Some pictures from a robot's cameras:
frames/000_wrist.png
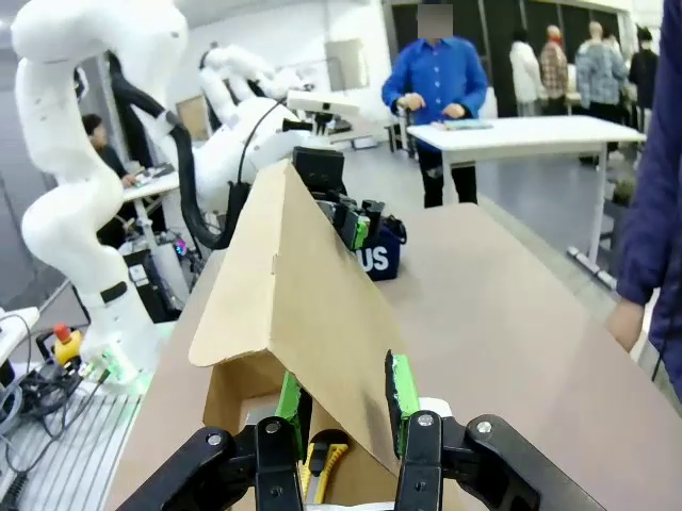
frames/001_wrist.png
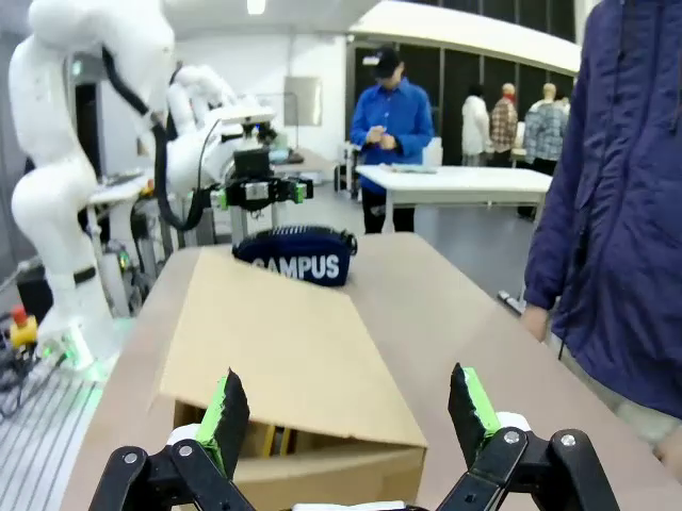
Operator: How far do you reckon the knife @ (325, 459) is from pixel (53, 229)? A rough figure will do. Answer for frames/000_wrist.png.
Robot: I get 51 cm.
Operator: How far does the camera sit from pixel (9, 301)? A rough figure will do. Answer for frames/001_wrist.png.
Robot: Maybe 228 cm.
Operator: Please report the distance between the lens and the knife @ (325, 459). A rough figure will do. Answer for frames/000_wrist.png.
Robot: 33 cm from the camera.
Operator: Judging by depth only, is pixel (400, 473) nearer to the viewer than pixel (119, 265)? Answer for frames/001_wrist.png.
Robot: yes
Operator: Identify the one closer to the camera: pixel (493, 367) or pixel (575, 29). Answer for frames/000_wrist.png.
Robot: Going with pixel (493, 367).
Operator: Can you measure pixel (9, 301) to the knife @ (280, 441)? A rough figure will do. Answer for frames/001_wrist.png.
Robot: They're about 325 cm apart.
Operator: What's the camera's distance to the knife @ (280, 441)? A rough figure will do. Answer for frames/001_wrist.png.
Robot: The camera is 35 cm from the knife @ (280, 441).
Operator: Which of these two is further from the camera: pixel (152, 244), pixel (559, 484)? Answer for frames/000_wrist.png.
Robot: Pixel (152, 244).
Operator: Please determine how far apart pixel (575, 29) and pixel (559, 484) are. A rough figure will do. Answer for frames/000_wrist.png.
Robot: About 765 cm.
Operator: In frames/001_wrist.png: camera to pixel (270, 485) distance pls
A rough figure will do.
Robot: It's 23 cm away.
